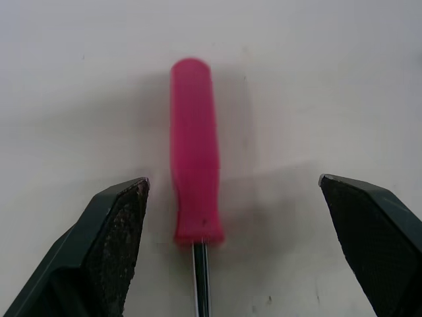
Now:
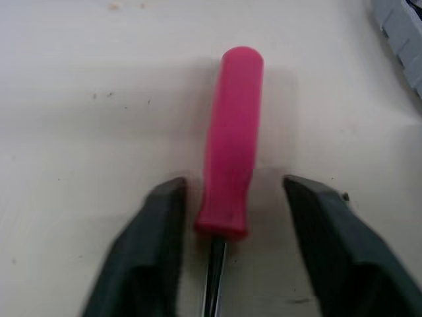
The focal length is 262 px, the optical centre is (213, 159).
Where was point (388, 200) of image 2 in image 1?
out of view
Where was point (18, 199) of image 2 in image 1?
out of view
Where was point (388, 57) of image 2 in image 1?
out of view
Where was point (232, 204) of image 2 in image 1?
moved
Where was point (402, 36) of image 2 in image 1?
out of view
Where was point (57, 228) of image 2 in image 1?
out of view
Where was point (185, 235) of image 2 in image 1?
moved
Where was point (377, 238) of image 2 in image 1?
on the gripper
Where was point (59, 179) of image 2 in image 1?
out of view
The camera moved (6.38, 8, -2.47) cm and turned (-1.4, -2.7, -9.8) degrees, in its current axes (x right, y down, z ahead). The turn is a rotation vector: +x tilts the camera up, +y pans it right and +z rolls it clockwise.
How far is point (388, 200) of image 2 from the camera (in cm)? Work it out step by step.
Match in image 1: out of view, so can't triangulate
Estimated depth ≈ 10.6 cm
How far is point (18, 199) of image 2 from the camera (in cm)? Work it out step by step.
Match in image 1: out of view, so can't triangulate
Estimated depth ≈ 9.3 cm
